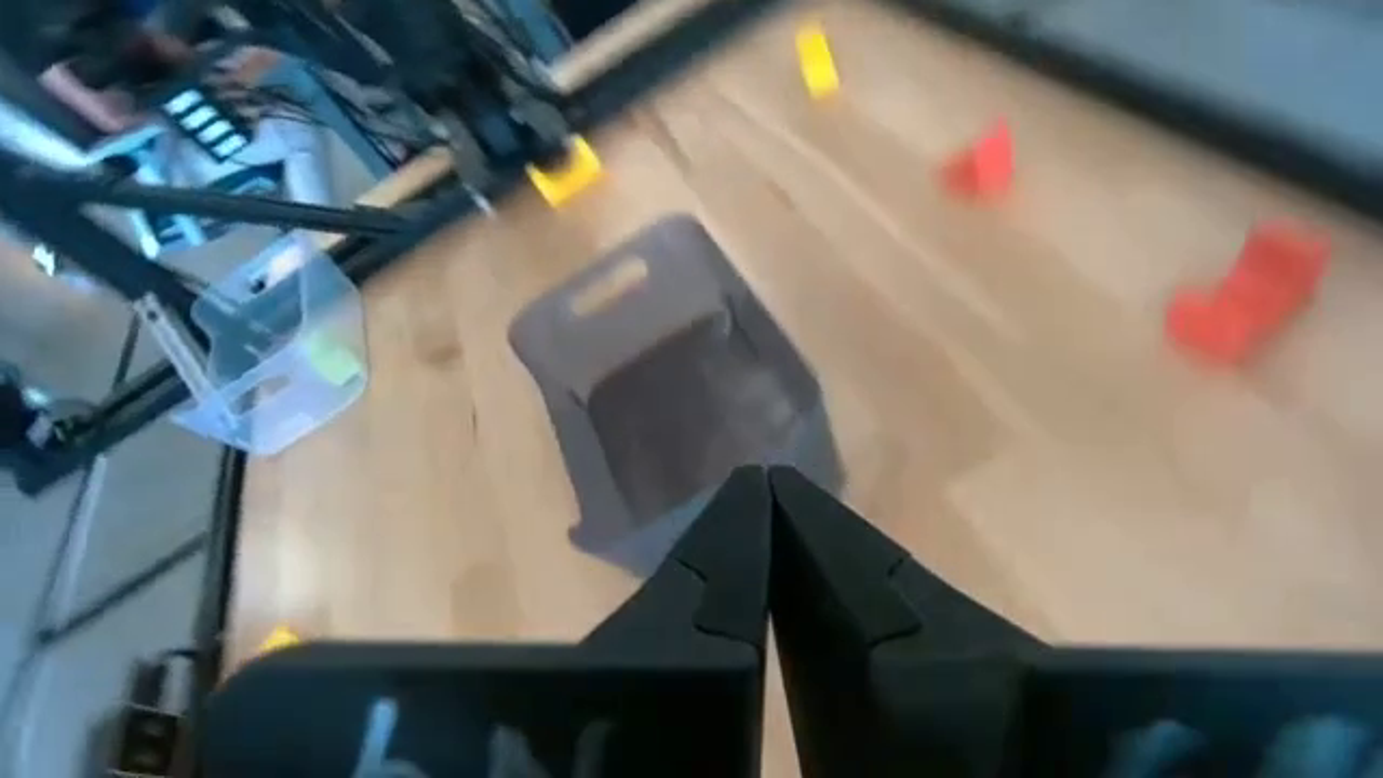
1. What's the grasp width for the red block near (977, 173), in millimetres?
45 millimetres
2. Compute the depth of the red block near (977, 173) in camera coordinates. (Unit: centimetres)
44.5 centimetres
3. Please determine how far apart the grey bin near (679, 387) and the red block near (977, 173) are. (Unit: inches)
9.3 inches
